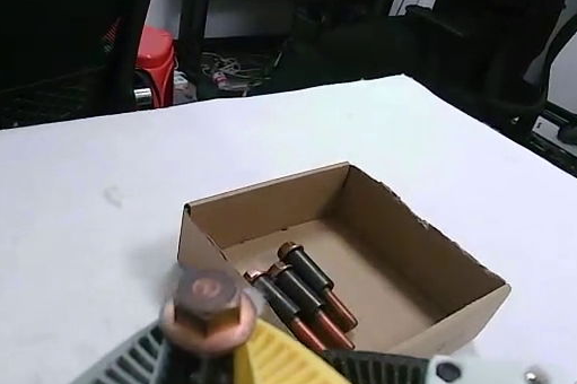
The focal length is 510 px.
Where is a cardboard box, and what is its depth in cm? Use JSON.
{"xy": [421, 298], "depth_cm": 36.6}
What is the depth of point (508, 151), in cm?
58.4
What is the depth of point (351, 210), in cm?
41.2
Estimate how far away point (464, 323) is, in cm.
30.2
